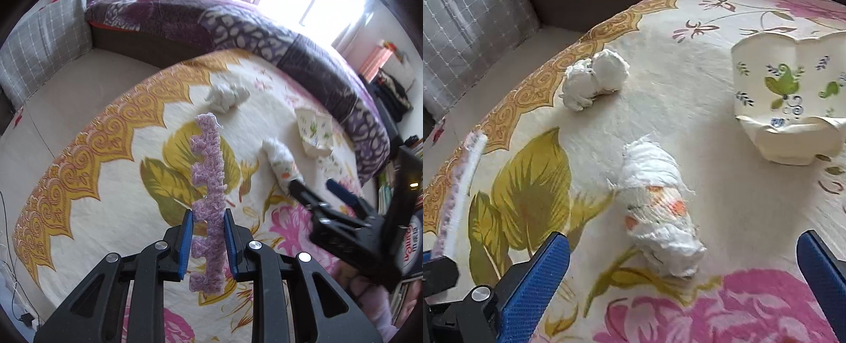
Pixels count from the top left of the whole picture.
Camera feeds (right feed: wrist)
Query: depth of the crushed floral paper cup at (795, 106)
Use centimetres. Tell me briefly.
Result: The crushed floral paper cup at (795, 106) sits 14.0 cm from the camera.
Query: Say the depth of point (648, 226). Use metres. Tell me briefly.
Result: Point (648, 226) lies at roughly 0.137 m from the camera.
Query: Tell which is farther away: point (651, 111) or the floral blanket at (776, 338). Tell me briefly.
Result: Comparing point (651, 111) with the floral blanket at (776, 338), the object at greater depth is point (651, 111).
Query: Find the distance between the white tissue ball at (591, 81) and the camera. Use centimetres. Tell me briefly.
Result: From the viewpoint of this photo, the white tissue ball at (591, 81) is 22.3 cm away.
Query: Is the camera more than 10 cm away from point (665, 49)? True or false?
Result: true
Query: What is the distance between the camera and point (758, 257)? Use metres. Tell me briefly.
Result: In this image, the depth of point (758, 257) is roughly 0.132 m.
